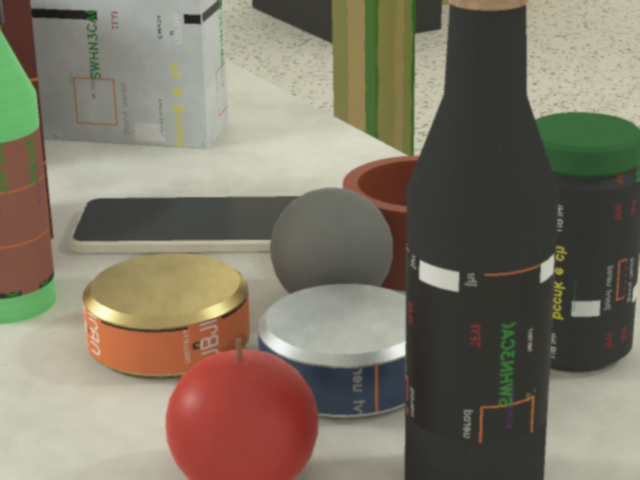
Prompt: Depth of the can at (164,314) from the viewer (centimeters)? Round it.
Response: The depth is 70 centimeters.

Prompt: Depth of the phone at (177,225) from the viewer (centimeters)? Round it.
Response: The depth is 88 centimeters.

Prompt: Depth of the jar at (594,237) from the viewer (centimeters)? Round it.
Response: The depth is 68 centimeters.

Prompt: Depth of the spot at (195,51) from the viewer (centimeters)? Round it.
Response: The depth is 100 centimeters.

Prompt: Depth of the ball at (330,241) from the viewer (centimeters)? Round it.
Response: The depth is 74 centimeters.

Prompt: Depth of the spot at (232,164) from the viewer (centimeters)? Round it.
Response: The depth is 100 centimeters.

